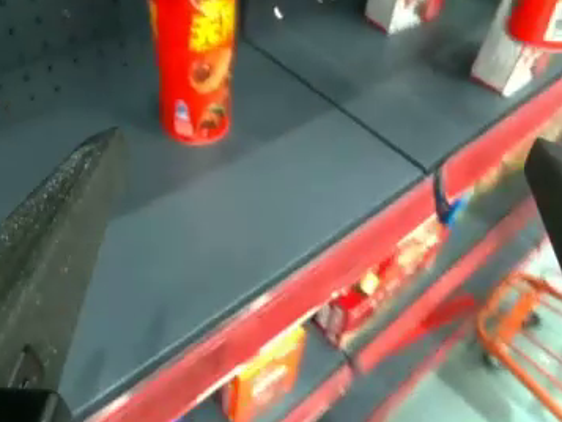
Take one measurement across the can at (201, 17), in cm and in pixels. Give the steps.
True span ~ 7.0 cm
Endpoints: (150, 17), (236, 17)
Span in pixels = 236 - 150 = 86 px
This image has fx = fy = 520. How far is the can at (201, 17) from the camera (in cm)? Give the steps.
Distance = focal length * true span / span in pixels = 520 * 7.0 / 86 = 42.3 cm
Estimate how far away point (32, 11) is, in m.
0.45
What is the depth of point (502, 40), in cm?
58.4
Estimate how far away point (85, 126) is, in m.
0.49
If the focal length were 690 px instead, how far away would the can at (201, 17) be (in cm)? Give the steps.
Distance = focal length * true span / span in pixels = 690 * 7.0 / 86 = 56.2 cm
